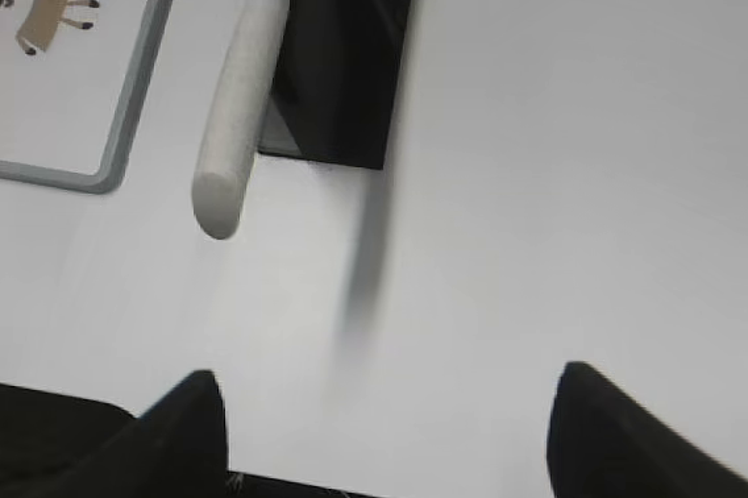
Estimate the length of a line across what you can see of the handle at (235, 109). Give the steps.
Real size ≈ 2.0 cm
Edges: (212, 104), (264, 117)
Apparent size = sqrt((264 - 212)^2 + (117 - 104)^2) = 54 px
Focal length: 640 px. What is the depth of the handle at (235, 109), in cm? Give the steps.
Depth = focal length * real size / apparent size = 640 * 2.0 / 54 = 23.7 cm
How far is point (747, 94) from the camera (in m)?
0.38
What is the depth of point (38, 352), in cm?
38.5
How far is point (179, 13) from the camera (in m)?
0.42
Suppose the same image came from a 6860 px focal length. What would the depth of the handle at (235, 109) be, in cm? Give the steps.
Depth = focal length * real size / apparent size = 6860 * 2.0 / 54 = 254.1 cm
